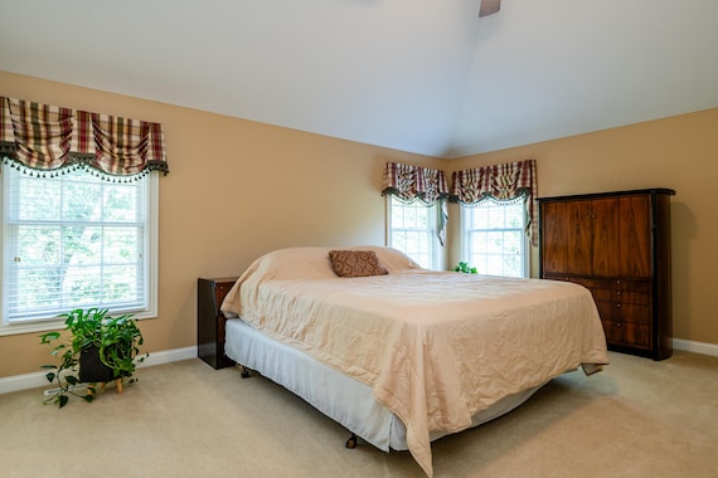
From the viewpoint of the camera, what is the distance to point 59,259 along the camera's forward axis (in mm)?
3201

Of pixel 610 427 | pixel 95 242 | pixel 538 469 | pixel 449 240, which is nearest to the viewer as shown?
pixel 538 469

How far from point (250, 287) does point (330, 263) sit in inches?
34.2

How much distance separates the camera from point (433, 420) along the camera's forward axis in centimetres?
183

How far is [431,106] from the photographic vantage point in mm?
4721

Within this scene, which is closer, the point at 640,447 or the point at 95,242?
the point at 640,447

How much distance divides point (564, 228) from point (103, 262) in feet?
14.7

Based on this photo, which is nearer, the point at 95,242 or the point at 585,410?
the point at 585,410

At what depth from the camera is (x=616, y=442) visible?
2.20 meters

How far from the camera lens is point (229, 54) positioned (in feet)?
11.0

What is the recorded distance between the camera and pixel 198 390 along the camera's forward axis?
3004 millimetres

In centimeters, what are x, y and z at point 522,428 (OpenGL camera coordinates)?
(98, -114, -238)

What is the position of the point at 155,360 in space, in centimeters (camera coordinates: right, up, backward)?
(-180, -108, -359)

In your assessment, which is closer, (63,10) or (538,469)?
(538,469)

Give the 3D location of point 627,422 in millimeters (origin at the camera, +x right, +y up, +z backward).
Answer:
(1663, -1131, -2432)

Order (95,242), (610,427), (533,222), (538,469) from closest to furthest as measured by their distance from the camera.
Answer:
(538,469) < (610,427) < (95,242) < (533,222)

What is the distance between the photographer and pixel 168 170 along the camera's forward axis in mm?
3593

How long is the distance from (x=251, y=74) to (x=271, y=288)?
6.51ft

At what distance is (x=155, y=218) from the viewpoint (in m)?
3.56

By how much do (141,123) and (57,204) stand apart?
0.93 m

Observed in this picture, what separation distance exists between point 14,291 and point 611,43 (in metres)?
5.31

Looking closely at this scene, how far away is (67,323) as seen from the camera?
9.64 ft

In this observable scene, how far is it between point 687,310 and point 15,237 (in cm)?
596
